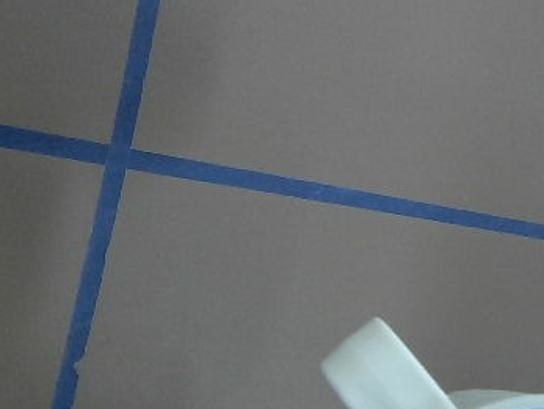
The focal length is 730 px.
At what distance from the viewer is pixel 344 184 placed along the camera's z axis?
0.40 m

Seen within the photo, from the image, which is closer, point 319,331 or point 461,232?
point 319,331

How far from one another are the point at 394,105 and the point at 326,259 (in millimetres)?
94

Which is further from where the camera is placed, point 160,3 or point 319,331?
point 319,331

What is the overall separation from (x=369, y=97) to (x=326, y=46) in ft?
0.13

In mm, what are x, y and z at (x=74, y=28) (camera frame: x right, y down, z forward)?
(-88, -79, 332)

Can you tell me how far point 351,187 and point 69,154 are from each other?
0.15m

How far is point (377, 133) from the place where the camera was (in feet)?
1.33

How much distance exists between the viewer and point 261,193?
0.38 metres

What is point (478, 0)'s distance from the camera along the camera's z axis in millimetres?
412

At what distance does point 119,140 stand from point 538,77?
0.850ft

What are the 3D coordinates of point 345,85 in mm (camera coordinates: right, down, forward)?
(40, -65, 390)

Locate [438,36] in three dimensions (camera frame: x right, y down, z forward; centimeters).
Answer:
(9.5, -9.6, 40.7)

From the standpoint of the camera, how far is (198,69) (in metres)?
0.36

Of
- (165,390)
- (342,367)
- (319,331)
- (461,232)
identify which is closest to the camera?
(342,367)

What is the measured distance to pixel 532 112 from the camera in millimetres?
445

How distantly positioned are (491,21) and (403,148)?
3.71 inches

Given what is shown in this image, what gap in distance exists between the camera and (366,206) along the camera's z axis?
411 millimetres

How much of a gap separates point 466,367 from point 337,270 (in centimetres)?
12.2

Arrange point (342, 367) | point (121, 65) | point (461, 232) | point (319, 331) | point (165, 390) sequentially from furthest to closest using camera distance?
point (461, 232)
point (319, 331)
point (165, 390)
point (121, 65)
point (342, 367)

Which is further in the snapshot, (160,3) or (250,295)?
(250,295)

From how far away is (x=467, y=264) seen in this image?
44.8 centimetres

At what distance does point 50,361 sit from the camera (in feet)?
1.18
